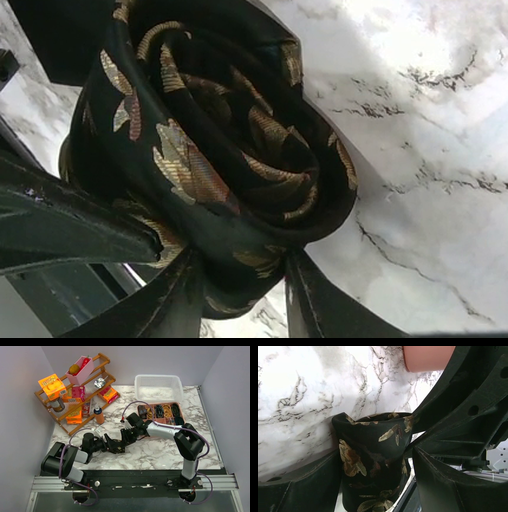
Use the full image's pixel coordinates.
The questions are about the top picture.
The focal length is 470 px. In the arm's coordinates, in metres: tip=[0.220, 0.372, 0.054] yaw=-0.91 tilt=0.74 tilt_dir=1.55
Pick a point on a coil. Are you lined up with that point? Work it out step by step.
Coil: at (224, 143)
Spot straight below the gripper: (244, 254)
Gap right in the picture: about 0.006 m (as if seen from straight overhead; perspective puts the point's pixel left of the landing spot)
Gap up in the picture: about 0.042 m
Picture right, in the arm's axes = (cos(yaw), sin(yaw)) = (cos(-0.91), sin(-0.91)) = (0.614, -0.790)
Picture up, in the arm's axes = (-sin(yaw), cos(yaw)) = (0.790, 0.614)
Move = gap right * picture right + gap up * picture up = 0.006 * (0.614, -0.790) + 0.042 * (0.790, 0.614) = (0.037, 0.021) m
Target = tip + move = (0.220, 0.372) + (0.037, 0.021) = (0.257, 0.393) m
Length of the move = sqrt(0.037^2 + 0.021^2) = 0.043 m
Lined up (within 0.02 m)? 0.043 >= 0.02, so no
